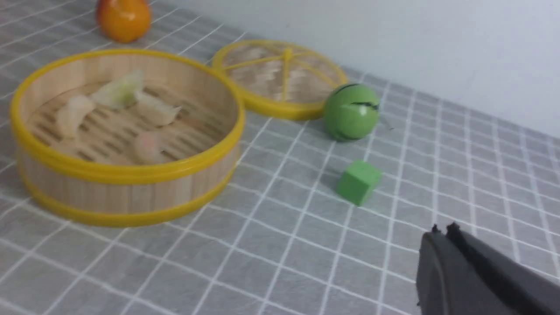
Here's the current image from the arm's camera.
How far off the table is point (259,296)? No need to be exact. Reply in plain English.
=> Its height is 0 centimeters.
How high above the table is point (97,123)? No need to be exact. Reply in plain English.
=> It's 3 centimeters up.
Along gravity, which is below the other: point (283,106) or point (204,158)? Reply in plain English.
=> It's point (283,106).
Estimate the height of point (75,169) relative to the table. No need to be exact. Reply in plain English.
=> It's 7 centimeters up.
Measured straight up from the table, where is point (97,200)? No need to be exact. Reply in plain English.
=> It's 4 centimeters up.
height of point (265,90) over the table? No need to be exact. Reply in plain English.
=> Its height is 3 centimeters.
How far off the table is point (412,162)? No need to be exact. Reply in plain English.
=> Its height is 0 centimeters.
